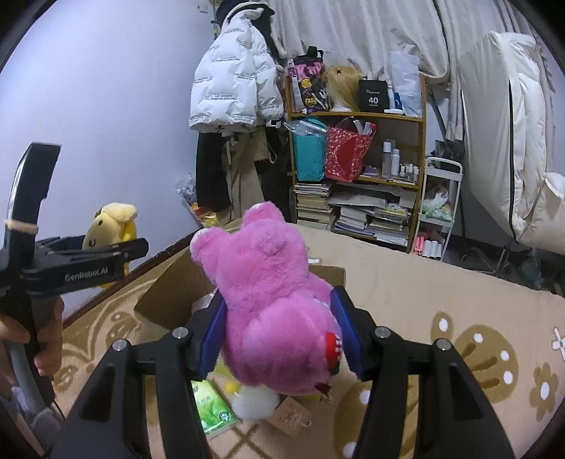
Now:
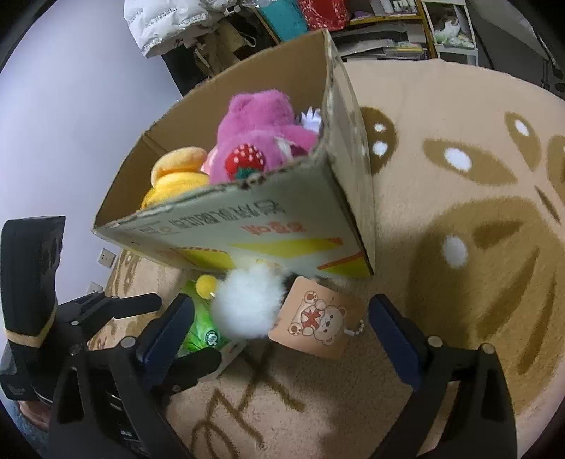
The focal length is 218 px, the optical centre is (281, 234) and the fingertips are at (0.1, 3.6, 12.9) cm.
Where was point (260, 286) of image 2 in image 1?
[269, 397]
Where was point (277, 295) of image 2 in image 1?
[276, 403]
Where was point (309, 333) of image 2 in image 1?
[286, 422]
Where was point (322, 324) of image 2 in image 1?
[292, 418]
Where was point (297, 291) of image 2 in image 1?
[285, 403]
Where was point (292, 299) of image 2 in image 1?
[282, 406]
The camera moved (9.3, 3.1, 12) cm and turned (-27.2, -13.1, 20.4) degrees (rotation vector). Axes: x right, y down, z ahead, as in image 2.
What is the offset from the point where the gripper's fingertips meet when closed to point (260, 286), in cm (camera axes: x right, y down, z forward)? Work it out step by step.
In image 1: (269, 397)
Lens distortion: too large to triangulate
Depth by eye ≈ 11.6 cm
Right of the camera = (x - centre x) · depth / focal length = (260 - 281) · 11.6 / 218 = -1.1 cm
Down from the camera = (y - centre y) · depth / focal length = (286 - 234) · 11.6 / 218 = 2.8 cm
From the fingertips = (right, down, depth) - fingertips = (-1.1, 2.8, 11.6) - (0.1, 3.6, 12.9) = (-1.2, -0.8, -1.3) cm
Would closing now pinch that exact spot? maybe
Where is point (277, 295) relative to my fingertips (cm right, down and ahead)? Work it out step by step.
In image 1: (276, 403)
Lens distortion: too large to triangulate
Depth by eye ≈ 11.6 cm
Right of the camera ≈ -0.2 cm
Down from the camera ≈ 3.4 cm
From the fingertips = (right, down, depth) - fingertips = (-0.2, 3.4, 11.6) - (0.1, 3.6, 12.9) = (-0.3, -0.2, -1.3) cm
Would closing now pinch that exact spot? yes
